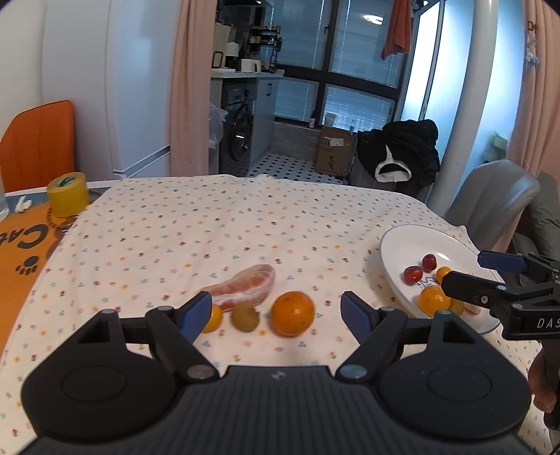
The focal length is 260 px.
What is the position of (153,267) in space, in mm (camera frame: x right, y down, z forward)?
(-144, 39, 277)

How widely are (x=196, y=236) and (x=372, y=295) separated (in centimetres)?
23.6

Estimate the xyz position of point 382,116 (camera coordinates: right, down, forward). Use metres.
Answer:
(1.116, -1.250, 2.405)

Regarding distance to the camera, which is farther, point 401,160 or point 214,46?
point 214,46

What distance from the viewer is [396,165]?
43.64 inches

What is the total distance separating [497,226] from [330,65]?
2.29 m

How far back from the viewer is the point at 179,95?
0.96 m

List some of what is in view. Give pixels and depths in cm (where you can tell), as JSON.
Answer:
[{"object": "pink grapefruit segment", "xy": [245, 288], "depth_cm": 25.3}, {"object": "small brown fruit", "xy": [245, 317], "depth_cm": 22.7}, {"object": "flowered tablecloth", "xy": [217, 231], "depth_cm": 34.4}, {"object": "small yellow fruit", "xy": [212, 319]}]

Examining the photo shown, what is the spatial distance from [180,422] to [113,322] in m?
0.06

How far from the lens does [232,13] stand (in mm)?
1920

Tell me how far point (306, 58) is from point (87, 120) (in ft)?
7.71

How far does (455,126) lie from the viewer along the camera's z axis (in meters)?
1.00

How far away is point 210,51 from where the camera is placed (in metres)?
0.96

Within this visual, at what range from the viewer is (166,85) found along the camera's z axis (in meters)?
0.89

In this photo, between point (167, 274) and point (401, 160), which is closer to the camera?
point (167, 274)

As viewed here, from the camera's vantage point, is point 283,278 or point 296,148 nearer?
point 283,278

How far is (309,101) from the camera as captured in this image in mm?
2521

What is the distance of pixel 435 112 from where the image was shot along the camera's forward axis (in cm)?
135.1
